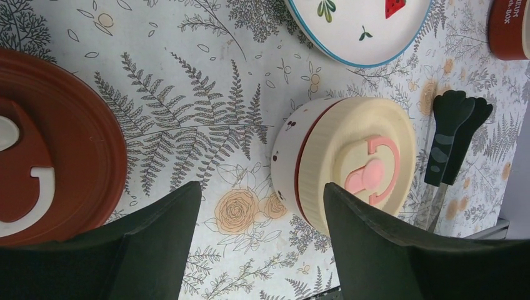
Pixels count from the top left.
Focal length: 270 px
Centering the tool tip on the plate located at (65, 109) calls for a sideways translation of 10 cm left.
